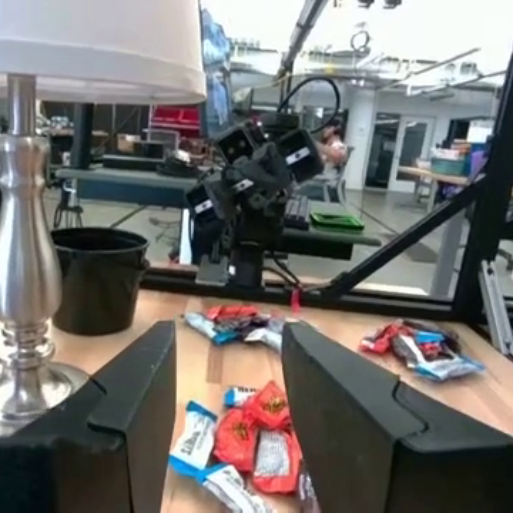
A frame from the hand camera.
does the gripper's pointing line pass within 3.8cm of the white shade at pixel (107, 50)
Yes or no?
no
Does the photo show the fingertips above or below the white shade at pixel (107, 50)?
below
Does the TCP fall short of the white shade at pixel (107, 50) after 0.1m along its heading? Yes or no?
yes
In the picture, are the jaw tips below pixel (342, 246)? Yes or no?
yes
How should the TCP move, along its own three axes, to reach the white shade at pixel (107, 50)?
left: 5.1cm, up: 7.6cm and forward: 15.1cm
